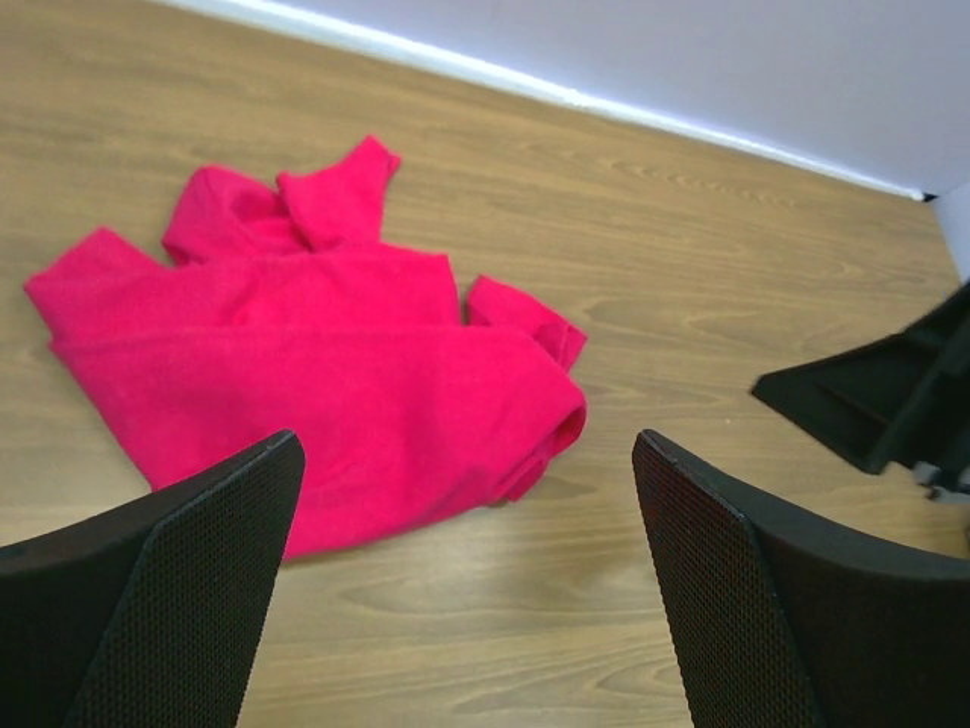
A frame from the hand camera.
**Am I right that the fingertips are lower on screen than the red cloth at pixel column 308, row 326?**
yes

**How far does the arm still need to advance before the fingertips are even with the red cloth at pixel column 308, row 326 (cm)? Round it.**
17

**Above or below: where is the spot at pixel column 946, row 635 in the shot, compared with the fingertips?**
below

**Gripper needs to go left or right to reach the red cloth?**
left

